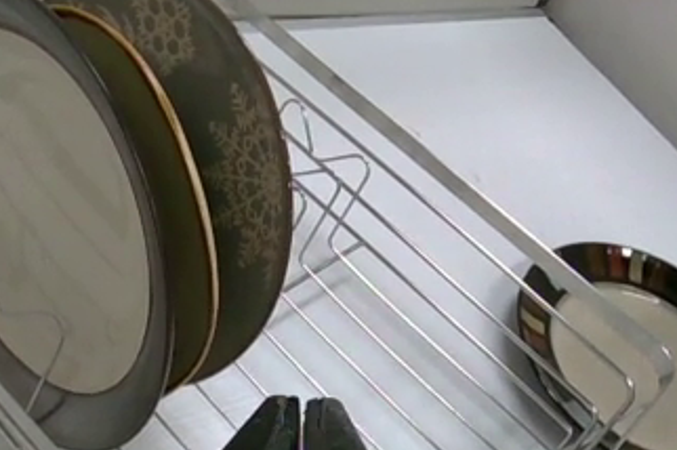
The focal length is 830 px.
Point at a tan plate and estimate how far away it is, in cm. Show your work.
Position in the image: (146, 110)
Opposite edges: (106, 25), (206, 357)
Size in the image = sqrt((206 - 106)^2 + (357 - 25)^2) = 347 px
True size ≈ 14.5 cm
Depth = focal length * true size / size in the image = 830 * 14.5 / 347 = 34.7 cm
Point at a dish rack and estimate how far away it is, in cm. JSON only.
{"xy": [394, 324], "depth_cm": 57.0}
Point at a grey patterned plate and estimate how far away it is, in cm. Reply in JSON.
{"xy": [196, 55], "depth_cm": 35.8}
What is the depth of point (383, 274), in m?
0.60
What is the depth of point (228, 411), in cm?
48.7
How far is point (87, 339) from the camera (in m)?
0.37
